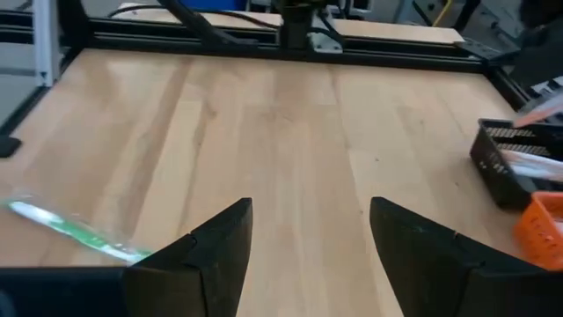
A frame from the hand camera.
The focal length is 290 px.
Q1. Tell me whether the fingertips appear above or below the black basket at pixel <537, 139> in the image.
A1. In the image, the fingertips are below the black basket at pixel <537, 139>.

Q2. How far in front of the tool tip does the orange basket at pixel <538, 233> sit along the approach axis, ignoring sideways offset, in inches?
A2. The orange basket at pixel <538, 233> is 5.4 inches ahead.

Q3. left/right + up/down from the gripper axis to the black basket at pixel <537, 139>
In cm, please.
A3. The in-plane displacement from the gripper axis to the black basket at pixel <537, 139> amounts to 32.2 centimetres right and 4.9 centimetres down.

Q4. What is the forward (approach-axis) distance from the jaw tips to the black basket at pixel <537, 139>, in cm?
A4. Approx. 25.9 centimetres.

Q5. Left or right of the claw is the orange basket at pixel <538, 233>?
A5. Right, as far as I can tell.

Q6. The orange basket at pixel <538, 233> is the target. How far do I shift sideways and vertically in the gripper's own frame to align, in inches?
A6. The sideways and vertical offset from the gripper's axis to the orange basket at pixel <538, 233> is 9.4 inches right and 4.3 inches down.

